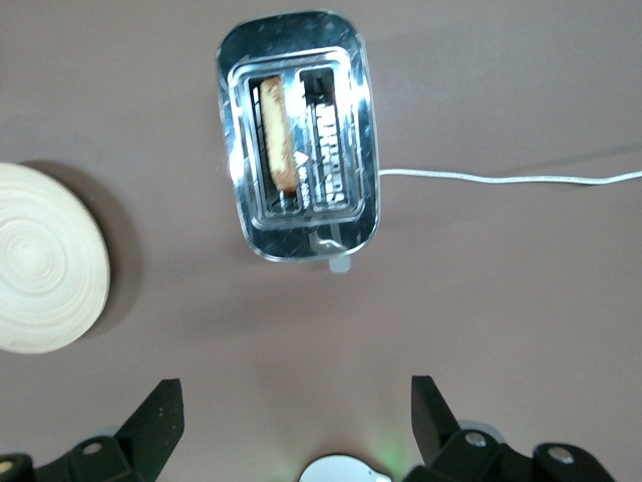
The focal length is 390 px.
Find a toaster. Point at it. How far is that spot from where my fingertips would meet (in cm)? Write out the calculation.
Where the fingertips would meet: at (297, 384), depth ≈ 16.4 cm
Toaster: at (297, 136), depth ≈ 39.9 cm
Ahead = object depth - fingertip depth = 39.9 - 16.4 = 23.5 cm
Right of the fingertips ≈ -1.6 cm
Down from the fingertips ≈ -16.9 cm
Distance = √(ahead² + right² + down²) = √(23.5² + (-1.6)² + (-16.9)²) = 29.0 cm
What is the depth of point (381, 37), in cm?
53.0
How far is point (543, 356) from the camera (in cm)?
61.6
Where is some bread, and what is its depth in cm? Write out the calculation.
Position in the image: (276, 136)
Opposite edges: (268, 78), (287, 194)
Span in the image = √((287 - 268)² + (194 - 78)²) = 118 px
Actual span ≈ 11.7 cm
Distance = focal length × actual span / span in the image = 390 × 11.7 / 118 = 38.7 cm
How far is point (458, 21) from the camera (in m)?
0.519
